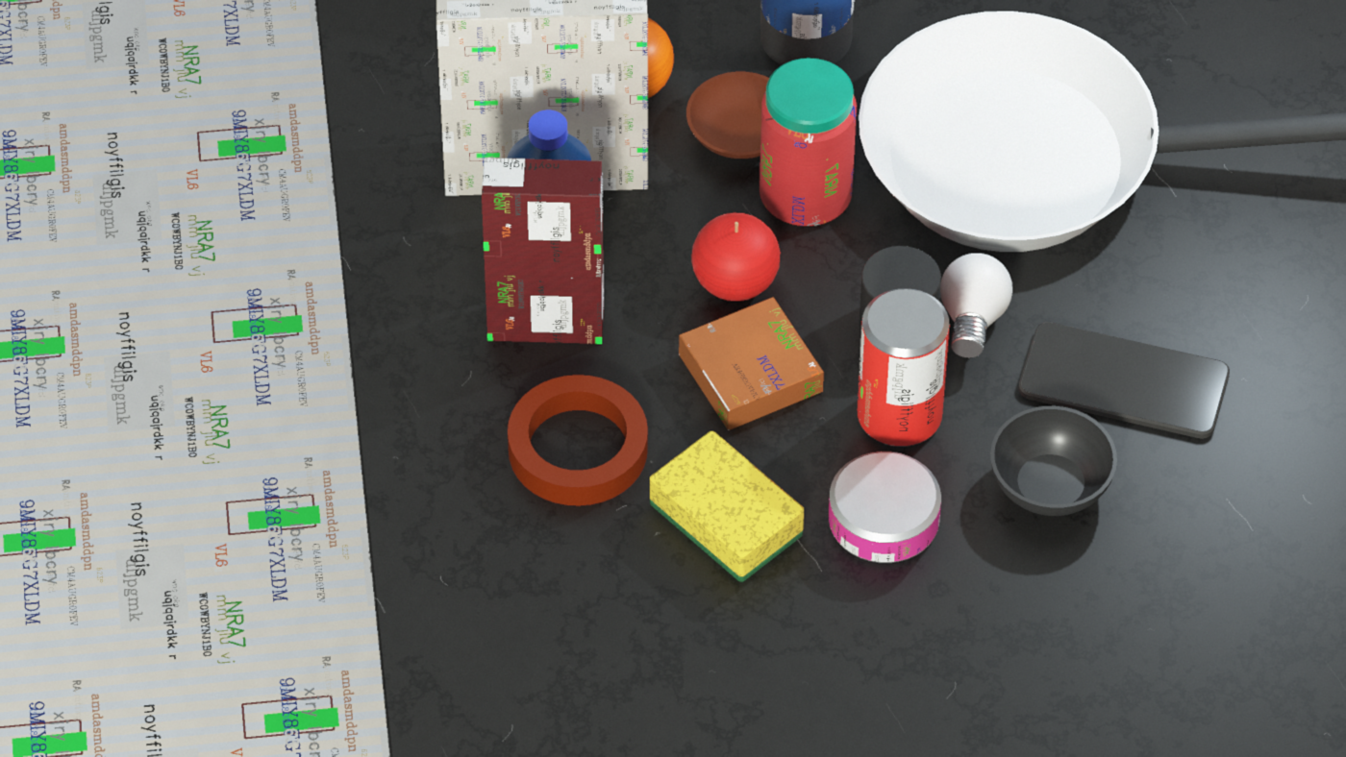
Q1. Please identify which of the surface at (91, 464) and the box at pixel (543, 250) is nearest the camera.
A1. The box at pixel (543, 250).

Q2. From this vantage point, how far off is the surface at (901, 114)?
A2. 4.07 metres.

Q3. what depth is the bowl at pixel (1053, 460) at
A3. 3.86 metres.

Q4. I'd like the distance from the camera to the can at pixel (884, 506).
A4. 3.79 metres.

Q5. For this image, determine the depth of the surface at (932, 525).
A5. 3.79 metres.

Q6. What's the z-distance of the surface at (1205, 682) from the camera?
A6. 3.74 metres.

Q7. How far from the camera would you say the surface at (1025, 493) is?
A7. 3.84 metres.

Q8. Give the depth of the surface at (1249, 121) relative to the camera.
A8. 4.00 metres.

